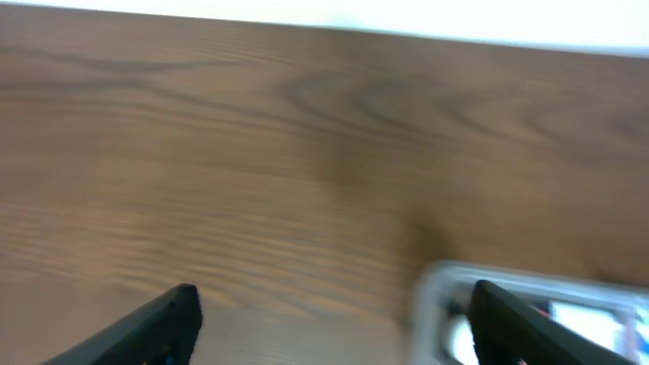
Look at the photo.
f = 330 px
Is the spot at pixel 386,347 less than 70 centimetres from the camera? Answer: yes
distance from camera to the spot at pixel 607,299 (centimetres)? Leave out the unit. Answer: 29.8
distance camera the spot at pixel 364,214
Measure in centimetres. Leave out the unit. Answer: 35.6
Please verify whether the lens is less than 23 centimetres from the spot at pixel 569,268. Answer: no
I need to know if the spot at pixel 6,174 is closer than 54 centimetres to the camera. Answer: yes
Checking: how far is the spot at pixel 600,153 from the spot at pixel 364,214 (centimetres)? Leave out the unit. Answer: 27.8
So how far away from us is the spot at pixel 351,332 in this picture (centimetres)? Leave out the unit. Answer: 32.2
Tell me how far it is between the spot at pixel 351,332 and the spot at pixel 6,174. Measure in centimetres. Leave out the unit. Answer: 43.3
